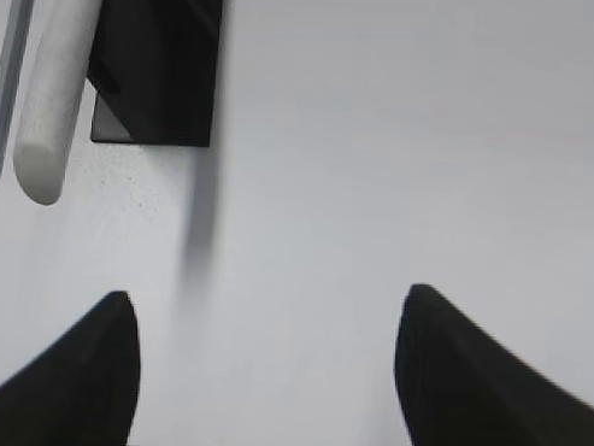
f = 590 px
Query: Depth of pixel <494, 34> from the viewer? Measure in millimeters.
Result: 394 mm
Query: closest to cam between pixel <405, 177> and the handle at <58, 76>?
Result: the handle at <58, 76>
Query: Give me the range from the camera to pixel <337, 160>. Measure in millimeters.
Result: 375 mm
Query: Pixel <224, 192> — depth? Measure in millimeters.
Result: 371 mm
